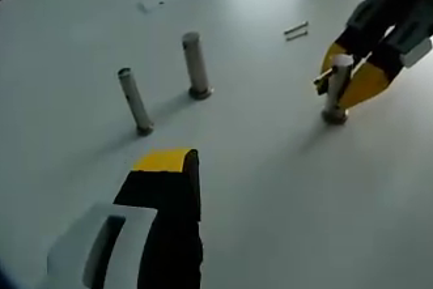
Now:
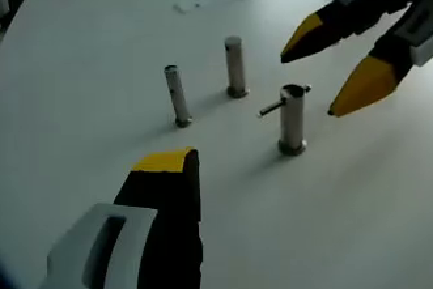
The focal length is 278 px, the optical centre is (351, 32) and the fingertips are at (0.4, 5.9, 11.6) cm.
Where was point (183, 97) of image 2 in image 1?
[142, 103]
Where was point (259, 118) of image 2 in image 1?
[228, 118]
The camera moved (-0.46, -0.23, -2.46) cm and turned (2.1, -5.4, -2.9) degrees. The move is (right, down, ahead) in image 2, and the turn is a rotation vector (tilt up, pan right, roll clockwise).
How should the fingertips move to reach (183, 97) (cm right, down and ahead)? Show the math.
In image 1: (142, 103)
Lens distortion: too large to triangulate
Depth ≈ 21.8 cm
Right of the camera ≈ -15.5 cm
Down from the camera ≈ 6.1 cm
Offset = (right, down, depth) - fingertips = (-15.5, 6.1, 21.8) - (0.4, 5.9, 11.6) = (-15.9, 0.2, 10.2) cm
Would the fingertips close on that exact spot? no
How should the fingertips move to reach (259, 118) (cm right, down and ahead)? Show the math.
In image 1: (228, 118)
Lens distortion: too large to triangulate
Depth ≈ 25.9 cm
Right of the camera ≈ -9.2 cm
Down from the camera ≈ 8.6 cm
Offset = (right, down, depth) - fingertips = (-9.2, 8.6, 25.9) - (0.4, 5.9, 11.6) = (-9.6, 2.7, 14.3) cm
Would the fingertips close on that exact spot? no
